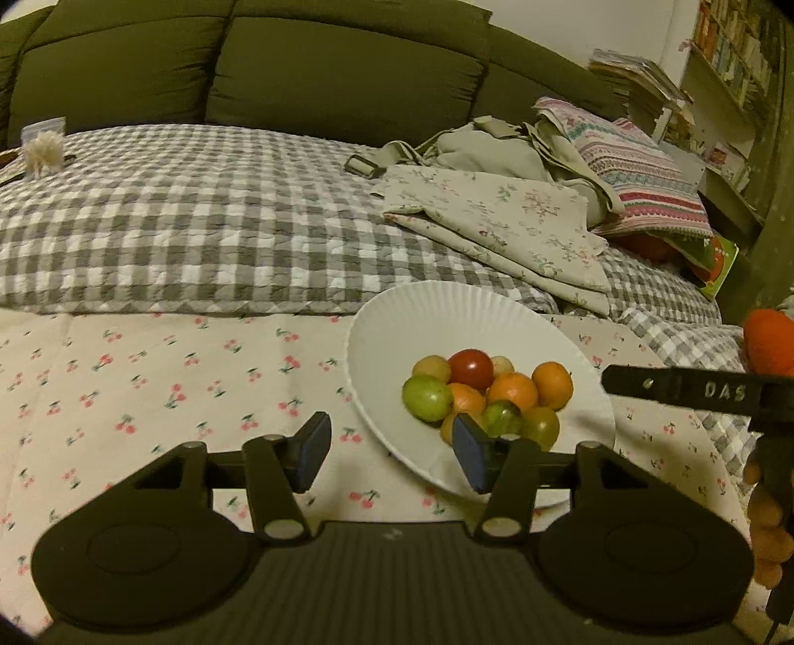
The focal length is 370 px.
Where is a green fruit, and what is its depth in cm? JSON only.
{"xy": [428, 399], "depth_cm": 22.6}
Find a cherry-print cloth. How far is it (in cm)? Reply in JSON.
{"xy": [98, 395], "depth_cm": 19.5}
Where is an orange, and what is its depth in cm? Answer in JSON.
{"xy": [552, 379], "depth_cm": 25.8}
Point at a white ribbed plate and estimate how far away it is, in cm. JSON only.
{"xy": [412, 321], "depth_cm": 29.9}
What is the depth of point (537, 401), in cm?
24.9
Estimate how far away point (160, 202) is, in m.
0.276
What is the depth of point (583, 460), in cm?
8.1
